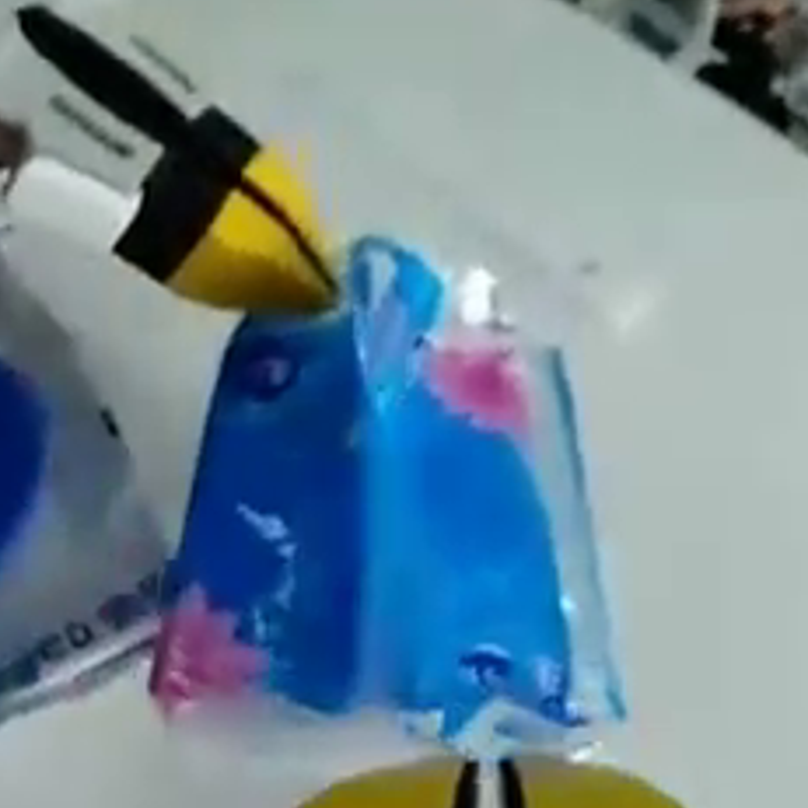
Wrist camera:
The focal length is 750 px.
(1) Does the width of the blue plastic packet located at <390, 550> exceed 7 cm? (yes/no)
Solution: Yes.
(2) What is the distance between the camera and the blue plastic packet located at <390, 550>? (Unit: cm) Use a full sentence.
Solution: The depth of the blue plastic packet located at <390, 550> is 15.6 cm.
